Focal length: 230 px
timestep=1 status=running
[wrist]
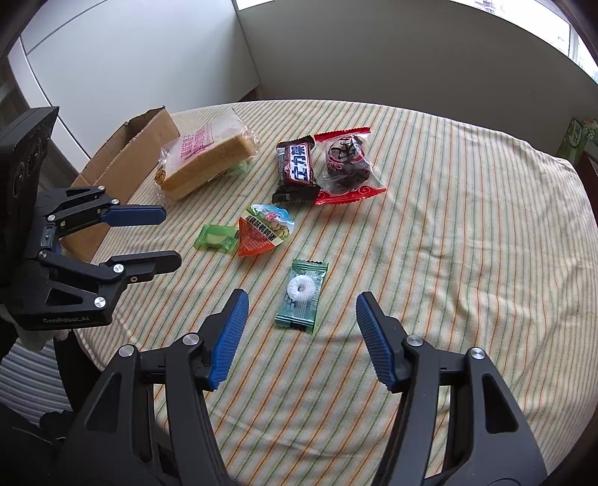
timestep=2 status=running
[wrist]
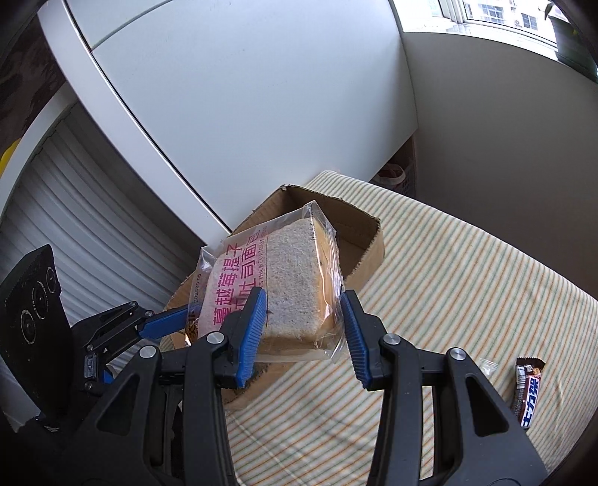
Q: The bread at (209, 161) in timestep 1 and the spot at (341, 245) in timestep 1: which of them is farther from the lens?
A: bread at (209, 161) in timestep 1
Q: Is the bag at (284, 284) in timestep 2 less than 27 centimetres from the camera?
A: Yes.
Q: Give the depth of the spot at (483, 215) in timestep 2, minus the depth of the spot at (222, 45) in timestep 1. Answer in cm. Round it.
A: 11
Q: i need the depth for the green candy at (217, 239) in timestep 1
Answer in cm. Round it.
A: 18
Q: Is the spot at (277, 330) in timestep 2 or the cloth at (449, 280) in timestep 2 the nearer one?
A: spot at (277, 330) in timestep 2
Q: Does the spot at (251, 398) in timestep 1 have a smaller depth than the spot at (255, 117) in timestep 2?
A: Yes.
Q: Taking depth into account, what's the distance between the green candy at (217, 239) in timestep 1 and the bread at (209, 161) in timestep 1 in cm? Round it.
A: 8
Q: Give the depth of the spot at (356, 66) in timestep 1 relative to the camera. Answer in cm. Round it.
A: 53
